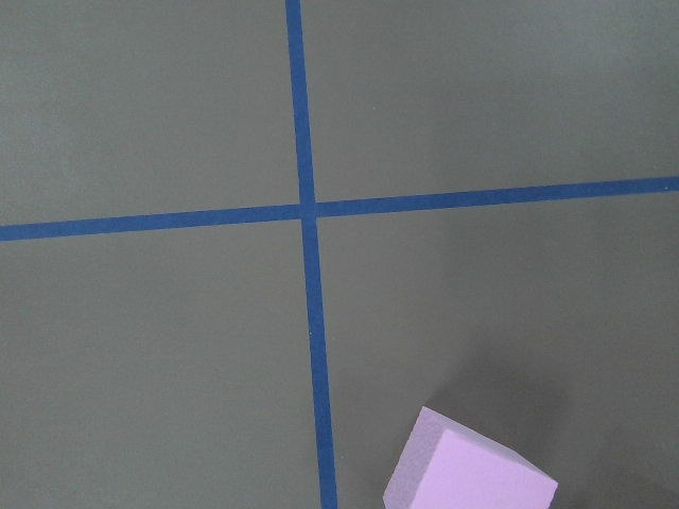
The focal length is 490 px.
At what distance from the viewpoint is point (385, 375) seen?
1.020ft

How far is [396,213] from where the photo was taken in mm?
322

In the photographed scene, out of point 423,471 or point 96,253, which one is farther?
point 96,253

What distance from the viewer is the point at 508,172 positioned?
326 millimetres

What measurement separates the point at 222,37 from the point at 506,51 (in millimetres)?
194

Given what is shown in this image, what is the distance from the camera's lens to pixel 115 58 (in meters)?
0.332

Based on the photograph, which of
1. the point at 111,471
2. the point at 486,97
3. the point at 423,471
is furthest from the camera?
the point at 486,97

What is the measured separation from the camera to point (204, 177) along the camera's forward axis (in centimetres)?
32.3

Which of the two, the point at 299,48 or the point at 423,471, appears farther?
the point at 299,48

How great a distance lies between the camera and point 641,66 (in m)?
0.336

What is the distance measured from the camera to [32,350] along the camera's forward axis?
0.310 m

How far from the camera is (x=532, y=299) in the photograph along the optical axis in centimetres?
31.7

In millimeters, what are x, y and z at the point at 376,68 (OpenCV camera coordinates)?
(25, -127, 333)

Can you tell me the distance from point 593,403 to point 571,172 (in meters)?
0.150

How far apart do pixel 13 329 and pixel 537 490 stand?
12.61 inches

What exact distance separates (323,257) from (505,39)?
195mm

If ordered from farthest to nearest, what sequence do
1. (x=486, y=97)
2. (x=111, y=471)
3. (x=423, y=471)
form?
1. (x=486, y=97)
2. (x=111, y=471)
3. (x=423, y=471)

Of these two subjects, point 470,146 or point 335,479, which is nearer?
point 335,479

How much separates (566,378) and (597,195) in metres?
0.121

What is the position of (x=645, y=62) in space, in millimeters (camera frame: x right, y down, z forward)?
(210, -134, 336)

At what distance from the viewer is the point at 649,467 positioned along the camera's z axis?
1.005 ft

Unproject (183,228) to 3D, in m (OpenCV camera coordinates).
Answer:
(-0.102, -0.018, 0.320)
